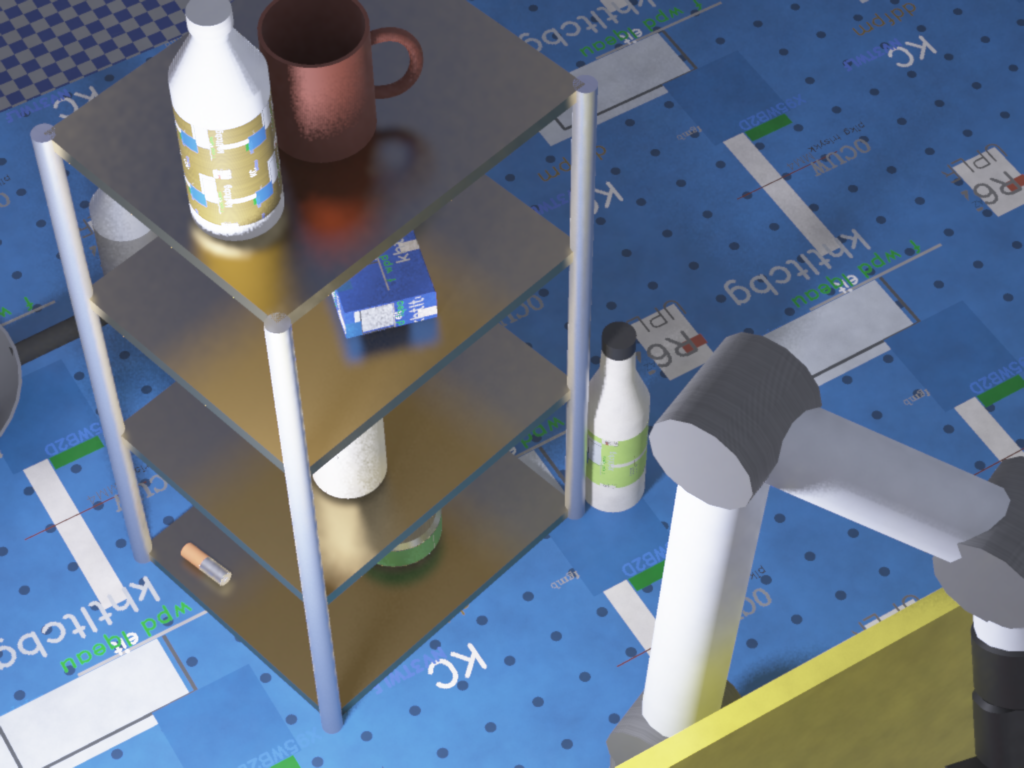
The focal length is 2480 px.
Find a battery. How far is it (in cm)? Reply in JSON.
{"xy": [206, 564], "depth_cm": 222.9}
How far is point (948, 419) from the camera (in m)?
2.350
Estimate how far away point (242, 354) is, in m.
1.917
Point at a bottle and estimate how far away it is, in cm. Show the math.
Position in the image: (617, 424)
Edge pixels: (588, 415), (648, 417)
Size in the image = sqrt((648 - 588)^2 + (417 - 415)^2) = 60 px
Physical size ≈ 5.3 cm
Depth = focal length * physical size / size in the image = 2480 * 5.3 / 60 = 219.1 cm
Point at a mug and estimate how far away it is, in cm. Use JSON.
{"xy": [333, 91], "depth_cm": 172.7}
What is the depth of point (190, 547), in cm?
224.0
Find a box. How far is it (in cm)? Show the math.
Position in the image: (387, 291)
Edge pixels: (335, 303), (428, 272)
Size in the image = sqrt((428 - 335)^2 + (303 - 272)^2) = 98 px
Physical size ≈ 7.7 cm
Depth = focal length * physical size / size in the image = 2480 * 7.7 / 98 = 194.9 cm
